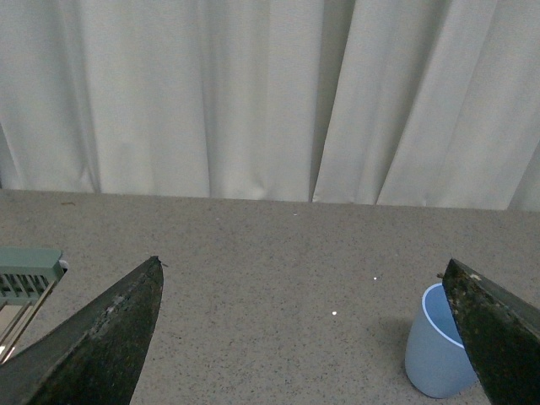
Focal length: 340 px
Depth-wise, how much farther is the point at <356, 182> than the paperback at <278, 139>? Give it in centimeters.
This photo doesn't show any paperback.
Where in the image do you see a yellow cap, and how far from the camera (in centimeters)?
I'd need a view that shows the yellow cap, and this one doesn't.
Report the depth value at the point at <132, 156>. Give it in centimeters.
Somewhere near 59.4 cm.
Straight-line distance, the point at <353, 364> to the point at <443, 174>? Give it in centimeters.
About 41.1 cm apart.
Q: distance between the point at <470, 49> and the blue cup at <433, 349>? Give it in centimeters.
43.2 cm
